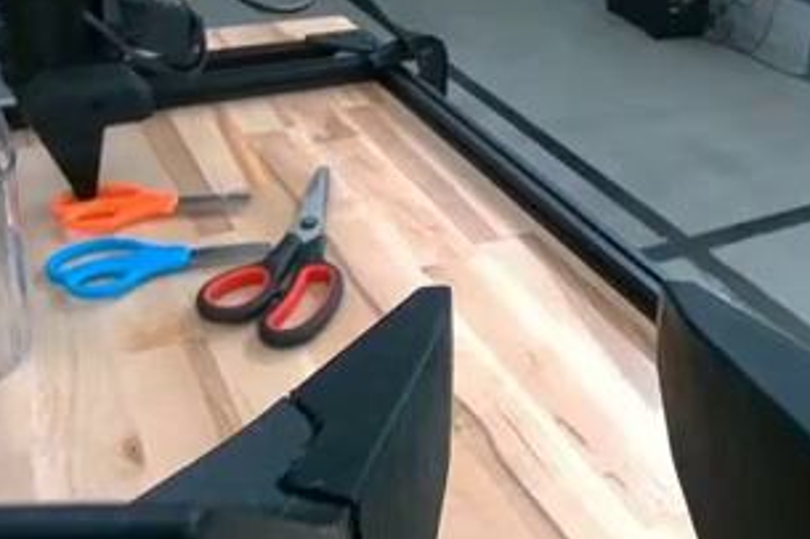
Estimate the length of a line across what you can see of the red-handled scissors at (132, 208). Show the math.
Actual span ≈ 11.2 cm
Endpoints: (54, 208), (235, 208)
Apparent span = 235 - 54 = 181 px
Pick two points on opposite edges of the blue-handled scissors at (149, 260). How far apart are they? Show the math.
Actual span ≈ 11.0 cm
Endpoints: (50, 277), (249, 244)
Apparent span = sqrt((249 - 50)^2 + (277 - 244)^2) = 202 px
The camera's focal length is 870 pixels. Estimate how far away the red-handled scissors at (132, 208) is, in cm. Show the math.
Depth = focal length * actual span / apparent span = 870 * 11.2 / 181 = 53.8 cm
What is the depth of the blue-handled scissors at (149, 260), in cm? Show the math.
Depth = focal length * actual span / apparent span = 870 * 11.0 / 202 = 47.4 cm
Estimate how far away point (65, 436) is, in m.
0.388
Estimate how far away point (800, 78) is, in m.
3.359
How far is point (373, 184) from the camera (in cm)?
61.6
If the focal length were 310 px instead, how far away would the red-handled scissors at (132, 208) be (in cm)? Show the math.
Depth = focal length * actual span / apparent span = 310 * 11.2 / 181 = 19.2 cm
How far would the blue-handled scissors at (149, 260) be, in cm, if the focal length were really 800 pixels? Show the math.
Depth = focal length * actual span / apparent span = 800 * 11.0 / 202 = 43.6 cm
